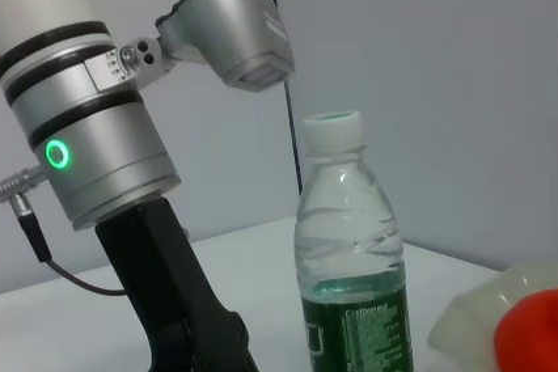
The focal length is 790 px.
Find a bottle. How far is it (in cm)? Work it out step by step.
Location: (347, 240)
Edges: (299, 277), (404, 268)
Size in the image = √((404 − 299)² + (277 − 268)²) = 105 px
Actual size ≈ 5.6 cm
Depth = focal length × actual size / size in the image = 790 × 5.6 / 105 = 42.1 cm
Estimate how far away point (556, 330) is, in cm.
41.7
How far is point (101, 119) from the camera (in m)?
0.339
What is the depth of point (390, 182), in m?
0.783
